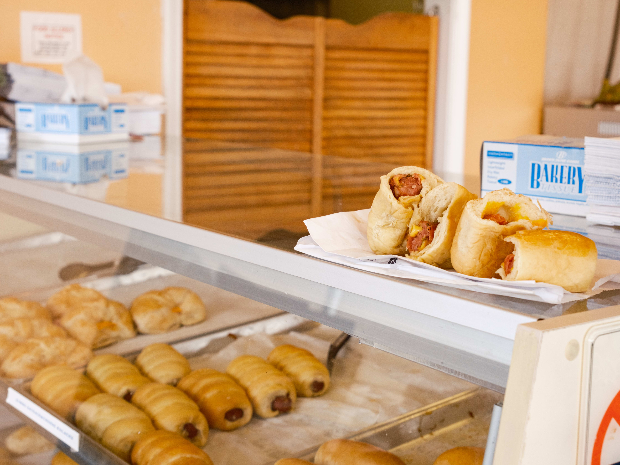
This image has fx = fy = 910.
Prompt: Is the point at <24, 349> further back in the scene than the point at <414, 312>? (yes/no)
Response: yes

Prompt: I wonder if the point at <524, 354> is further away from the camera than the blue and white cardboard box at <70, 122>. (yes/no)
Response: no

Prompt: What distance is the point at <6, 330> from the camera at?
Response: 1.85 metres

